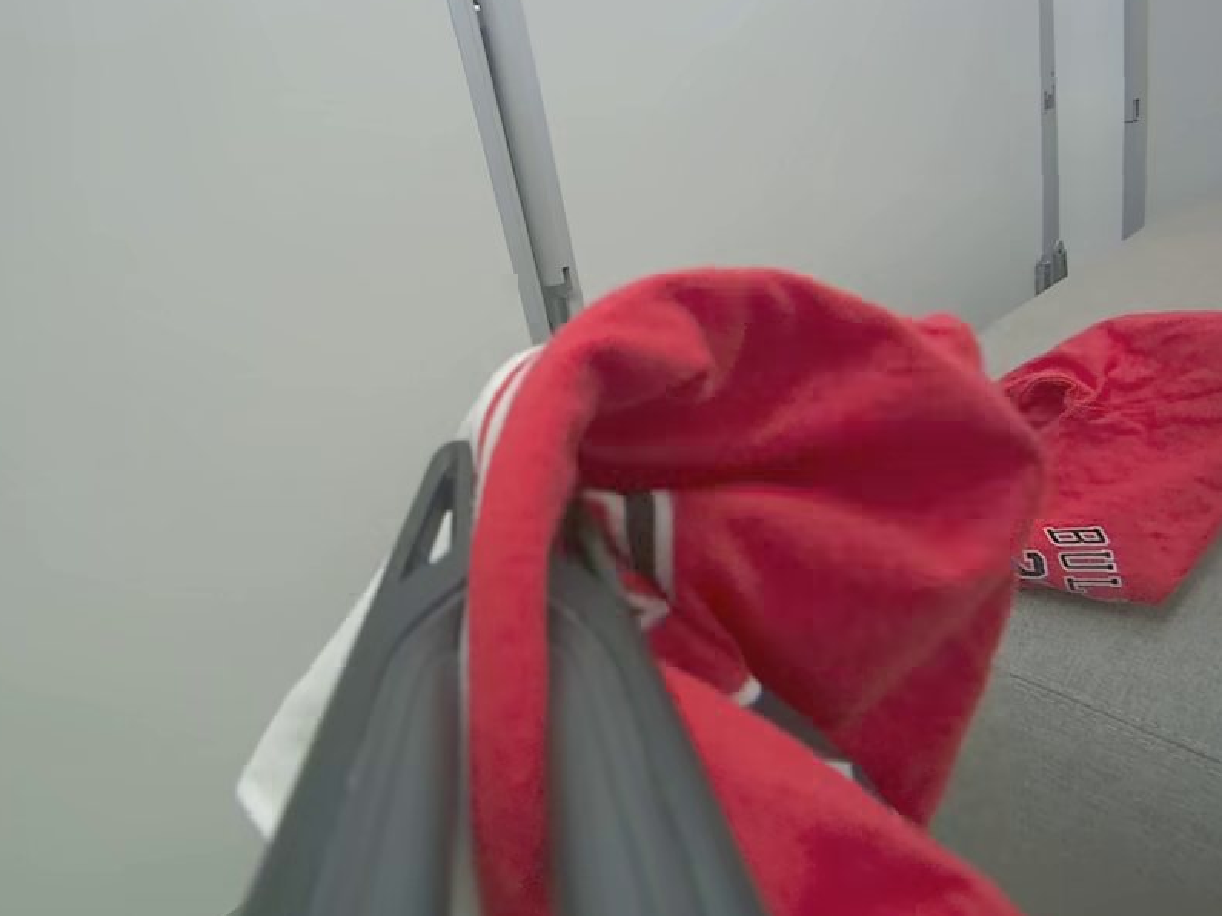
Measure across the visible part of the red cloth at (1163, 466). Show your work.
Physical size: about 12.7 cm
Edge pixels: (1077, 333), (1210, 540)
Size in pixels = sqrt((1210 - 1077)^2 + (540 - 333)^2) = 246 px
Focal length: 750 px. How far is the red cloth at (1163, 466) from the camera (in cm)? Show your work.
Depth = focal length * physical size / size in pixels = 750 * 12.7 / 246 = 38.7 cm
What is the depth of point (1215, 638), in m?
0.335
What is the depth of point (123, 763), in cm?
59.2
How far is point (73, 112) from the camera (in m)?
0.498
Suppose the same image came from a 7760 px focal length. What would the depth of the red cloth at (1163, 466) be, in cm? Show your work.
Depth = focal length * physical size / size in pixels = 7760 * 12.7 / 246 = 400.6 cm
